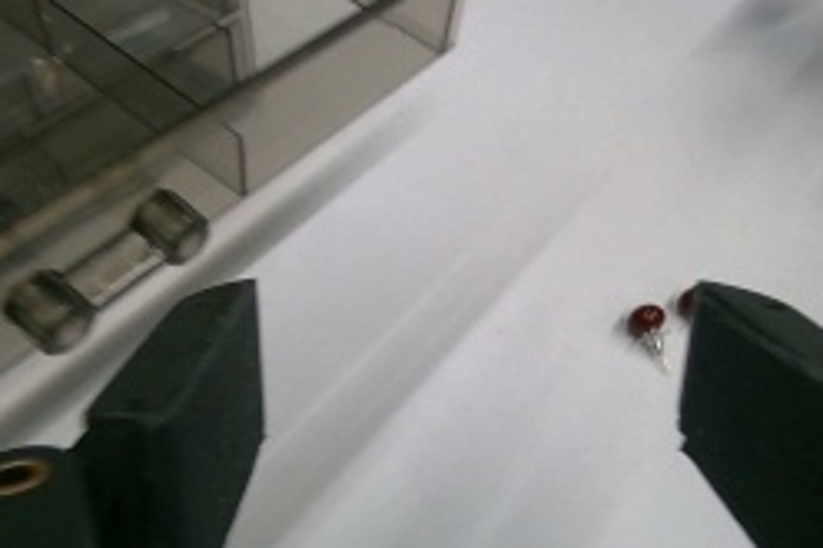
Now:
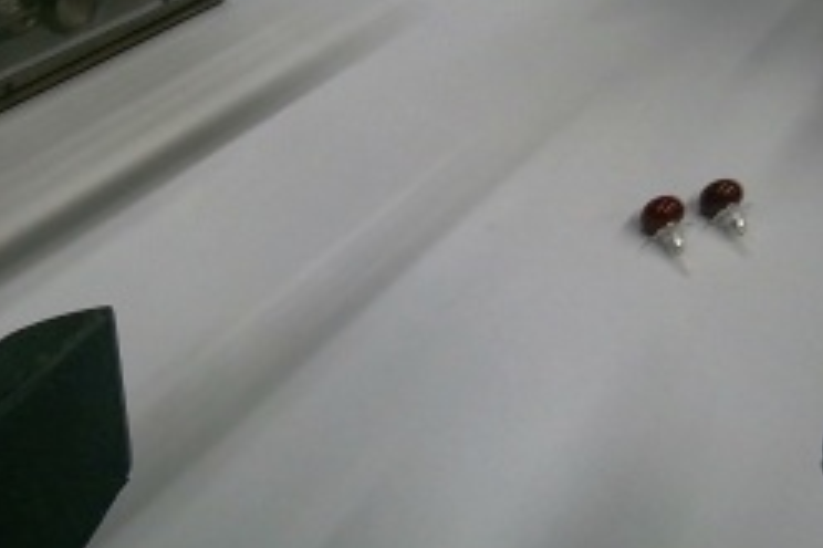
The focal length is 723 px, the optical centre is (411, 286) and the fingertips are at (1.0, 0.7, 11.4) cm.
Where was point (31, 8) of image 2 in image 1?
[157, 248]
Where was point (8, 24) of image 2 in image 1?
[142, 267]
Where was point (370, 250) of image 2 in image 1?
[397, 357]
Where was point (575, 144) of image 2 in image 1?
[571, 247]
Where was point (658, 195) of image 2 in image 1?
[643, 303]
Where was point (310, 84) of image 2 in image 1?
[339, 186]
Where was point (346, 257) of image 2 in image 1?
[378, 363]
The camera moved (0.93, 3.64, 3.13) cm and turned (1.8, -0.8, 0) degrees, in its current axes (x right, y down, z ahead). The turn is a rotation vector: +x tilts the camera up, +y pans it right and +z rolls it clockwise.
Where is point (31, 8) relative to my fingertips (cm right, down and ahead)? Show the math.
Match in image 1: (157, 248)
Lens distortion: small
With the camera's turn undone = (157, 248) rotated by (-1.8, 0.8, 0) degrees = (169, 271)
Shift in y = 271 - 8 = 263 px
Pixels from centre = 271 - 286 = -15 px
Depth = (focal length × move down - pixels from centre × move ahead) / shift = (723 × 3.64 - (-15) × 3.13) / 263 = (2631.72 - (-46.95)) / 263 = 2678.67 / 263 = 10.2 cm
Right of the camera = (x - centre x) × depth / focal length = (31 - 411) × 10.2 / 723 = -5.4 cm
Down from the camera = (y - centre y) × depth / focal length = (8 - 286) × 10.2 / 723 = -3.9 cm
From the fingertips = (right, down, depth) - fingertips = (-5.4, -3.9, 10.2) - (1.0, 0.7, 11.4) = (-6.4, -4.6, -1.2) cm
If I closed now, would that point be between the fingertips? no
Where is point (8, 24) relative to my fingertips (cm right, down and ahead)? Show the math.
Match in image 1: (142, 267)
Lens distortion: small
With the camera's turn undone = (142, 267) rotated by (-1.8, 0.8, 0) degrees = (154, 290)
Shift in y = 290 - 24 = 266 px
Pixels from centre = 290 - 286 = 4 px
Depth = (focal length × move down - pixels from centre × move ahead) / shift = (723 × 3.64 - 4 × 3.13) / 266 = (2631.72 - 12.52) / 266 = 2619.2 / 266 = 9.8 cm
Right of the camera = (x - centre x) × depth / focal length = (8 - 411) × 9.8 / 723 = -5.5 cm
Down from the camera = (y - centre y) × depth / focal length = (24 - 286) × 9.8 / 723 = -3.6 cm
From the fingertips = (right, down, depth) - fingertips = (-5.5, -3.6, 9.8) - (1.0, 0.7, 11.4) = (-6.5, -4.3, -1.6) cm
If I closed now, would that point be between the fingertips? no
